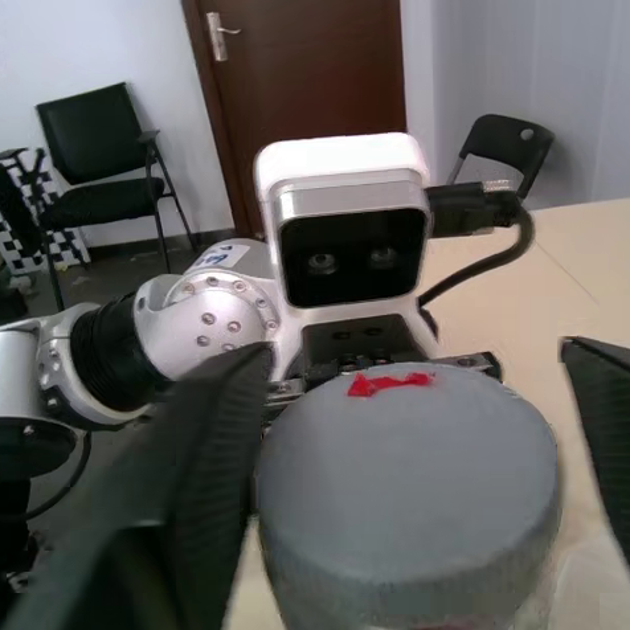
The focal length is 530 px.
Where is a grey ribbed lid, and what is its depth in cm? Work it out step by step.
Pixel: (409, 510)
Edge pixels: (259, 502), (557, 486)
Size in the image = sqrt((557 - 259)**2 + (502 - 486)**2) = 298 px
Actual size ~ 4.3 cm
Distance = focal length * actual size / size in the image = 530 * 4.3 / 298 = 7.6 cm
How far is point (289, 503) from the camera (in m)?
0.075
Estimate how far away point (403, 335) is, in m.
0.166
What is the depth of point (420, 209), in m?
0.140
